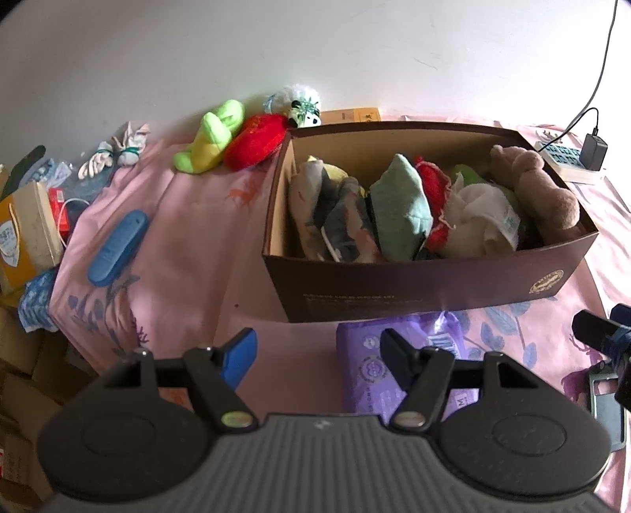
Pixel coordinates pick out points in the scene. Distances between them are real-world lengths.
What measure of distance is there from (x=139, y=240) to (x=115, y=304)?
0.385 feet

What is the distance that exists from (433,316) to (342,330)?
7.7cm

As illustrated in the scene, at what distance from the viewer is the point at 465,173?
338mm

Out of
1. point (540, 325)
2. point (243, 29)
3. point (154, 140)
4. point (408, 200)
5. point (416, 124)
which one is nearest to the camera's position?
point (408, 200)

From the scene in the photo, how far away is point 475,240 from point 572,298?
181mm

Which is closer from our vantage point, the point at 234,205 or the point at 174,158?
the point at 234,205

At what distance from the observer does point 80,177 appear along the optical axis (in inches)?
20.47

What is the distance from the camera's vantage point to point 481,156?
0.356 meters

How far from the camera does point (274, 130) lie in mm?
498

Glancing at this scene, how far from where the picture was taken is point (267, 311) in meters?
0.316

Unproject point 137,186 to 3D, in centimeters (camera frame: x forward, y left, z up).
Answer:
(51.3, 39.7, 16.2)

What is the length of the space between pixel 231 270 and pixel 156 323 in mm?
125

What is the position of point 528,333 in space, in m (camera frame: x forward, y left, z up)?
(0.262, -0.223, -0.077)

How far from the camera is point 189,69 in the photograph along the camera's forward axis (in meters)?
0.490

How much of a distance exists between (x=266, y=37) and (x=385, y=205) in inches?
18.43

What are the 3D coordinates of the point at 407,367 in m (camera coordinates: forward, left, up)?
(0.105, -0.031, -0.039)

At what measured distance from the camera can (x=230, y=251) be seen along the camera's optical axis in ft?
1.305

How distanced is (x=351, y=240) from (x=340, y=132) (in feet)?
0.532

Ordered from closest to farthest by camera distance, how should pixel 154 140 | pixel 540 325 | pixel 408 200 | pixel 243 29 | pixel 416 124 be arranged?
1. pixel 408 200
2. pixel 540 325
3. pixel 416 124
4. pixel 243 29
5. pixel 154 140

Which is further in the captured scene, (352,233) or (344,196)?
(344,196)

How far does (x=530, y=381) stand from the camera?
0.220 feet

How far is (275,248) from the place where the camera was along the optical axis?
9.61 inches

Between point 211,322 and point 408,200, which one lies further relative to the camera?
point 211,322
